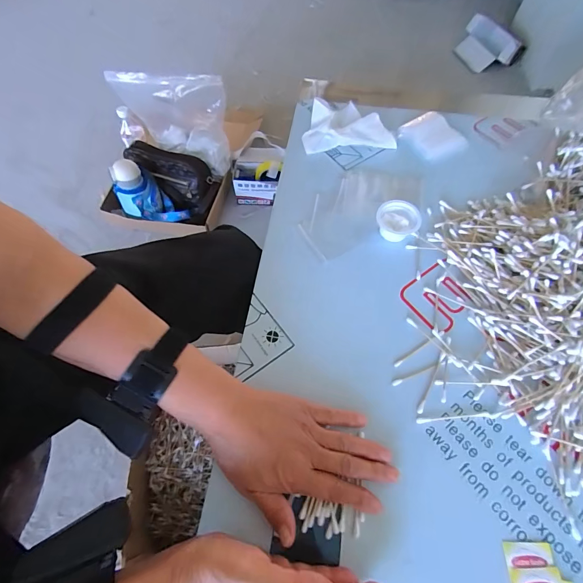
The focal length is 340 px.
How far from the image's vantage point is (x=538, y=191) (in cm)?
47.1

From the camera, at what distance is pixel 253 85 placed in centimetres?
141.7

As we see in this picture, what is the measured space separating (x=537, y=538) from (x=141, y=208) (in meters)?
0.993

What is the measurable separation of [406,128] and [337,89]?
0.503 ft

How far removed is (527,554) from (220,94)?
0.945 meters

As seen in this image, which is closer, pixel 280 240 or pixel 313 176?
pixel 280 240

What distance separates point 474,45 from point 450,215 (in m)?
1.377

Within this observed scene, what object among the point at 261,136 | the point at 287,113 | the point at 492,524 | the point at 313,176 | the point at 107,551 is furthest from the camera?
the point at 287,113

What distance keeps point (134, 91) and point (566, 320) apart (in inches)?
38.53

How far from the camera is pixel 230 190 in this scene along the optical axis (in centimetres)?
108.4

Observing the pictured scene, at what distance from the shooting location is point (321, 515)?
30.2cm

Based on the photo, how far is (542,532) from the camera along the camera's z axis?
0.296 m

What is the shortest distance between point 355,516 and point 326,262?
0.269 m

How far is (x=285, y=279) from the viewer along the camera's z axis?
1.375 feet

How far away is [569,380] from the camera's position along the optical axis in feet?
1.088

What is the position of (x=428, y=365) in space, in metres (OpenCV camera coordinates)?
(0.147, 0.080, 0.364)

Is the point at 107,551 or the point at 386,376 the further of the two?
the point at 386,376

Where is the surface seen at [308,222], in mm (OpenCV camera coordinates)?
(23, -93, 453)

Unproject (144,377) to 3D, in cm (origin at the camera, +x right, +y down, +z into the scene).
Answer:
(-11.9, 7.0, 27.4)

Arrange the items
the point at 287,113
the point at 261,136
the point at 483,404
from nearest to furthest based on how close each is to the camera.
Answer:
the point at 483,404
the point at 261,136
the point at 287,113

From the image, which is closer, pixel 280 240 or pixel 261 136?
pixel 280 240

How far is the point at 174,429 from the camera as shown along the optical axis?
2.232ft

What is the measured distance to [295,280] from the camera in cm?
41.9
